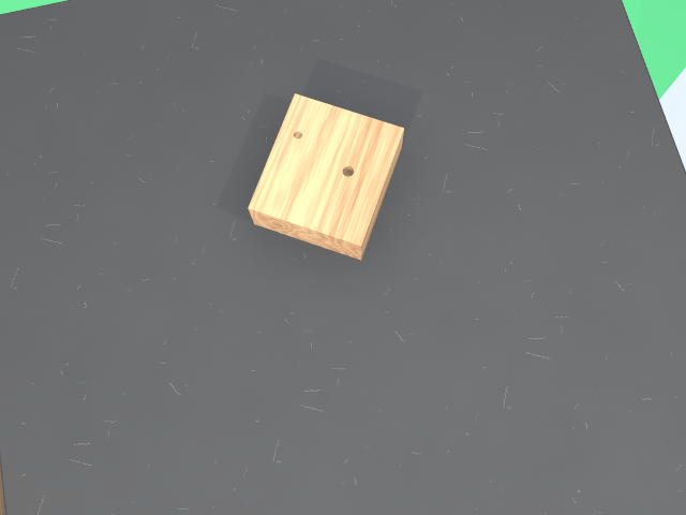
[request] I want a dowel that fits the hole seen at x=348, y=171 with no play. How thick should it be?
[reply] 8 mm
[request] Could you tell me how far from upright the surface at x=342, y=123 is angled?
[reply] 90°
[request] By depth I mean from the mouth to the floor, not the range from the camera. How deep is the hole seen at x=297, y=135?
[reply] 4 mm
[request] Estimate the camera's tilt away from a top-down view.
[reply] 16°
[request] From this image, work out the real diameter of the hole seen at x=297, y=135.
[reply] 6 mm
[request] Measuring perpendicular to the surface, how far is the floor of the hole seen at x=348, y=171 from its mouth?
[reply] 14 mm
